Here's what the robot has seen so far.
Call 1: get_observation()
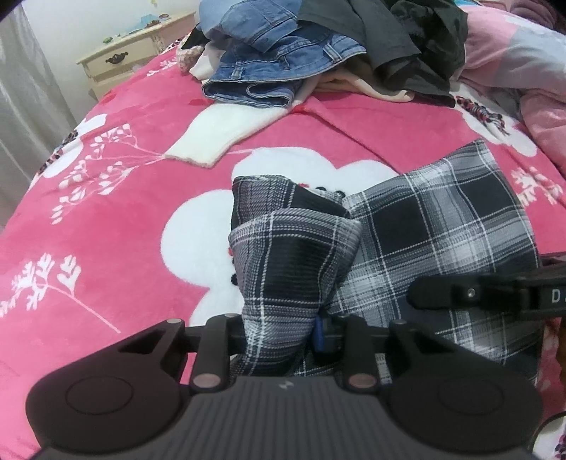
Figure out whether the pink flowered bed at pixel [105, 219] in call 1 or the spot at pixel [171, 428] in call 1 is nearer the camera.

The spot at pixel [171, 428] in call 1, by the look of it.

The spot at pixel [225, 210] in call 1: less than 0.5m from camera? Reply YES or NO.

YES

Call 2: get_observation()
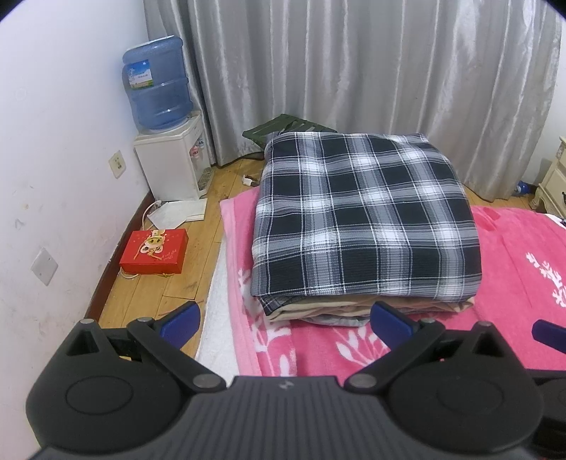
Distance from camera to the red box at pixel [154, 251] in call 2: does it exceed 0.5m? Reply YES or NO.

YES

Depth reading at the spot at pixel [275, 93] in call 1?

Somewhere near 0.316m.

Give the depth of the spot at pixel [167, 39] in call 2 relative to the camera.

It's about 0.865m away.

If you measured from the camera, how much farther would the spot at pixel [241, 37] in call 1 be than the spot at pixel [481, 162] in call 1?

by 0.168m

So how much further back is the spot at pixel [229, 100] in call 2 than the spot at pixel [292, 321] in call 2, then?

Just about 0.947m.

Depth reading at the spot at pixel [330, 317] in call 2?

I'd estimate 0.279m.

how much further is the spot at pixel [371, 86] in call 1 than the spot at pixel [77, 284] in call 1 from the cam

Roughly 0.126m farther from the camera.

